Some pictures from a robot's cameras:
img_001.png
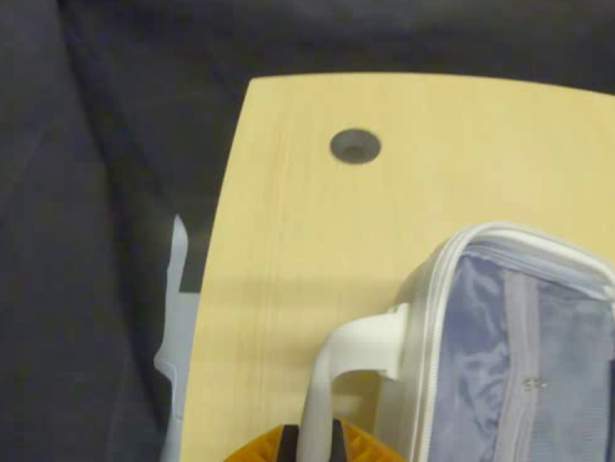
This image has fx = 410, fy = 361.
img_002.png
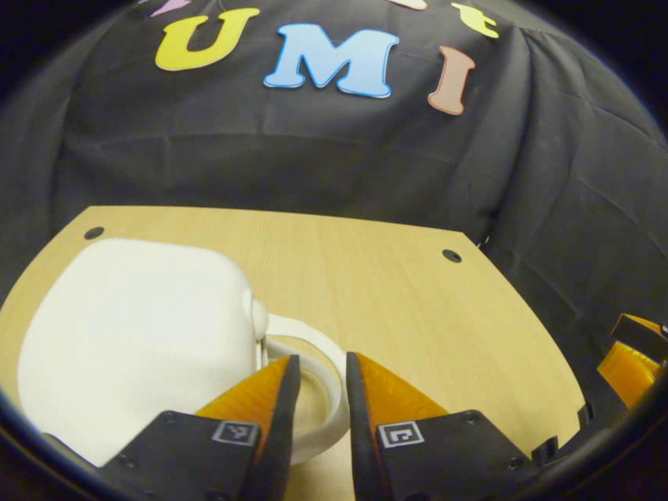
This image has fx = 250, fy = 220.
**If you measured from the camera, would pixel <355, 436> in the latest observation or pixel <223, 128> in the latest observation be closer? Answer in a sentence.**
Of the two, pixel <355, 436> in the latest observation and pixel <223, 128> in the latest observation, the one nearest the camera is pixel <355, 436> in the latest observation.

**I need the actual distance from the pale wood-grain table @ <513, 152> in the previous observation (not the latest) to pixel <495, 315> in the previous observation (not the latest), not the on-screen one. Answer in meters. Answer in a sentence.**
Pixel <495, 315> in the previous observation (not the latest) lies at a distance from the pale wood-grain table @ <513, 152> in the previous observation (not the latest) of about 0.292 metres.

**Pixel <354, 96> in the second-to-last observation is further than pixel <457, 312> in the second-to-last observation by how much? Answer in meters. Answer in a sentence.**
The distance from the camera to pixel <354, 96> in the second-to-last observation exceeds that to pixel <457, 312> in the second-to-last observation by 0.289 metres.

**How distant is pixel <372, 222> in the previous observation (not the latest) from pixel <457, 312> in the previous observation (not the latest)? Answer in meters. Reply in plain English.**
Straight-line distance, pixel <457, 312> in the previous observation (not the latest) to pixel <372, 222> in the previous observation (not the latest): 0.197 metres.

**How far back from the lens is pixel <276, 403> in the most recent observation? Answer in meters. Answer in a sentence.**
Seen from the camera, pixel <276, 403> in the most recent observation lies at a depth of 0.083 metres.

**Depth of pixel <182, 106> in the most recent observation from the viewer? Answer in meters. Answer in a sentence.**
Measured from the camera, pixel <182, 106> in the most recent observation is 0.527 metres away.

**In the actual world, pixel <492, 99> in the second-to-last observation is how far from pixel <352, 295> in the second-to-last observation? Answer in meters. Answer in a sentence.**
The real-world distance between pixel <492, 99> in the second-to-last observation and pixel <352, 295> in the second-to-last observation is approximately 0.365 metres.

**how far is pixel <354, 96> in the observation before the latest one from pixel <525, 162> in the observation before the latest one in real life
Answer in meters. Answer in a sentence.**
Pixel <354, 96> in the observation before the latest one lies at a distance from pixel <525, 162> in the observation before the latest one of about 0.244 metres.

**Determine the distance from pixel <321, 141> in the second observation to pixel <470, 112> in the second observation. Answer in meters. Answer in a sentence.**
Going straight from pixel <321, 141> in the second observation to pixel <470, 112> in the second observation covers 0.520 metres.

